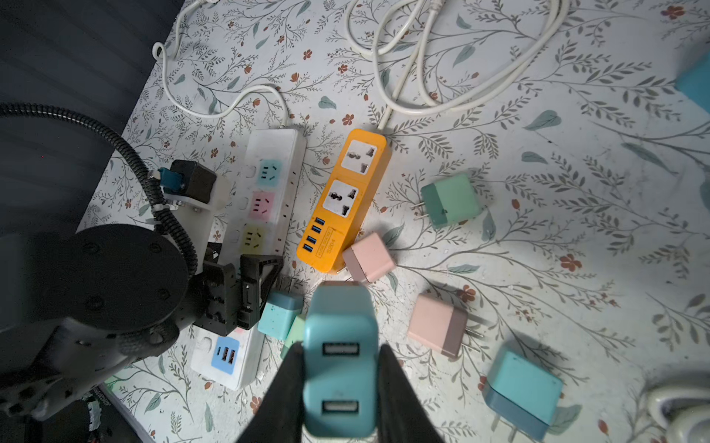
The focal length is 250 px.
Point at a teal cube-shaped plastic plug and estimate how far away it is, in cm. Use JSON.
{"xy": [340, 344], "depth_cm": 8.4}
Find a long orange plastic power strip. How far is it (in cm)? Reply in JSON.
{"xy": [345, 199], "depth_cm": 28.1}
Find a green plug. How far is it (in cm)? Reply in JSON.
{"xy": [449, 199], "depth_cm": 24.6}
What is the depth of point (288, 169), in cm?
31.7
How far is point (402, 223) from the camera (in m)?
0.283
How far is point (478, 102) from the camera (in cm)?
27.8
